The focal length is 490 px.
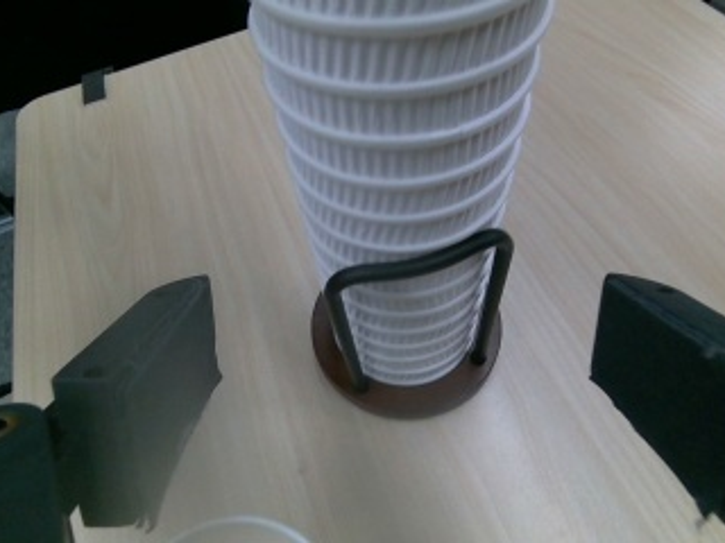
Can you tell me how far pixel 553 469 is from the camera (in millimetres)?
242

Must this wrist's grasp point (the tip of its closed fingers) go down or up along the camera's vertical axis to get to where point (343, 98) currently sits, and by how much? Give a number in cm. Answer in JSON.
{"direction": "up", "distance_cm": 4.8}

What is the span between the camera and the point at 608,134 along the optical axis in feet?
1.172

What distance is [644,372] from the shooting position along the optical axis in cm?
8.2

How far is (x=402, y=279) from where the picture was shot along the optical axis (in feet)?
0.534

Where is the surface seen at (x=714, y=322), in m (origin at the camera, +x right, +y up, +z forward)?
(0.054, -0.008, 0.075)

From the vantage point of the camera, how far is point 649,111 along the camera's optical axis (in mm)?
365

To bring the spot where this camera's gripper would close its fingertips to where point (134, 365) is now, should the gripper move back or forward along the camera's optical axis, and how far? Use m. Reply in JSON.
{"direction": "back", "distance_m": 0.045}

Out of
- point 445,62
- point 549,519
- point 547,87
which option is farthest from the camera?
point 547,87

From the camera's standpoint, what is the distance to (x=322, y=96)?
0.119 metres

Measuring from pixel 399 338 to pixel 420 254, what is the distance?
6.2cm

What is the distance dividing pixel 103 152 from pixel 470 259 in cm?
35.1

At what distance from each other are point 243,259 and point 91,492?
0.269m

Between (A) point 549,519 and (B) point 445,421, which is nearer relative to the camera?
(A) point 549,519

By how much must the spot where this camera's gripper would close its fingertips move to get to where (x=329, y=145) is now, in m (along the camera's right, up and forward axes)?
(-0.017, 0.040, 0.020)

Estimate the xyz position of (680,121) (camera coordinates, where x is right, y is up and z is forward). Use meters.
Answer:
(0.232, 0.110, 0.357)

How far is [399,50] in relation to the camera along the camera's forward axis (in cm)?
10.6

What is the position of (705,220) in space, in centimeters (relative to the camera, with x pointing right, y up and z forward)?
(21.7, 3.2, 31.0)

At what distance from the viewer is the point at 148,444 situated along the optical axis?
69 millimetres

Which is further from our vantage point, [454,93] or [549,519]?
[549,519]

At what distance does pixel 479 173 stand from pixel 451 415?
159 mm

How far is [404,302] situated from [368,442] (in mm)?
105

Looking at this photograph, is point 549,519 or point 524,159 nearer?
point 549,519

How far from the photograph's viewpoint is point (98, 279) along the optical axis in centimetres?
33.3

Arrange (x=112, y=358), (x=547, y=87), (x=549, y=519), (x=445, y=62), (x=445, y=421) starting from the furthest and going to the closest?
(x=547, y=87) → (x=445, y=421) → (x=549, y=519) → (x=445, y=62) → (x=112, y=358)

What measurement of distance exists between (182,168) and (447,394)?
0.267m

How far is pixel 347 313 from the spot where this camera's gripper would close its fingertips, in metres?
0.100
